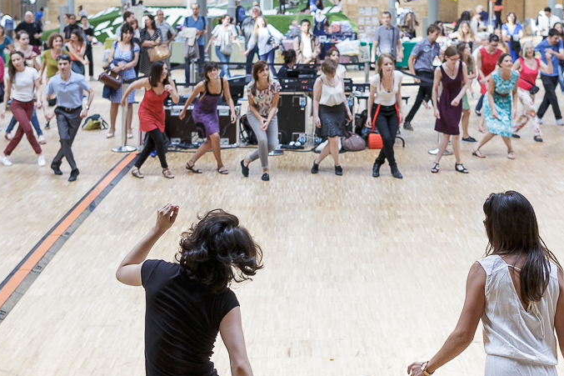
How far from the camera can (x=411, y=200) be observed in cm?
1167

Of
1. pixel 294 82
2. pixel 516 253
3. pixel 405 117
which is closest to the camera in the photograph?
pixel 516 253

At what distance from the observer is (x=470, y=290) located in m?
3.74

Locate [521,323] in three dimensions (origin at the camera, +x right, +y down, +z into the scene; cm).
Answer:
(84, 48, 366)

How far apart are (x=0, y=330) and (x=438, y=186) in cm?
652

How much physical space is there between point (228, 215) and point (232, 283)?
454cm

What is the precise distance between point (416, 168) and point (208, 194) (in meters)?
3.10

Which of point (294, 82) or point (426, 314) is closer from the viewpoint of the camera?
point (426, 314)

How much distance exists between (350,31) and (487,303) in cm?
2341

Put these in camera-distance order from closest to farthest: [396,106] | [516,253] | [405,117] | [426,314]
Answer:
[516,253] < [426,314] < [396,106] < [405,117]

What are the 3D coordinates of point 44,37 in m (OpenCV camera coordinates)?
(-6.65, -4.20, 30.59)

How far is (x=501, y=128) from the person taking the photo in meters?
14.2

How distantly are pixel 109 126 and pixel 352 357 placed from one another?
11.8 meters

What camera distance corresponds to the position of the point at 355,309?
7648 mm

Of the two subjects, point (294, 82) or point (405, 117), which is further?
point (405, 117)

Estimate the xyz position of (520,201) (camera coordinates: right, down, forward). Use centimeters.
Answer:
(86, 5, 376)

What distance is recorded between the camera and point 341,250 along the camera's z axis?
942 cm

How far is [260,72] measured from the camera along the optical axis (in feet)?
41.6

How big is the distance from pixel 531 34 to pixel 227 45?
18347 millimetres

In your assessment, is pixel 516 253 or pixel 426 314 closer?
pixel 516 253

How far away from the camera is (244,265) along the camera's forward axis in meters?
3.56

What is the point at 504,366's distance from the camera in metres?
3.65

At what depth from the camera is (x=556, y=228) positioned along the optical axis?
10.2m
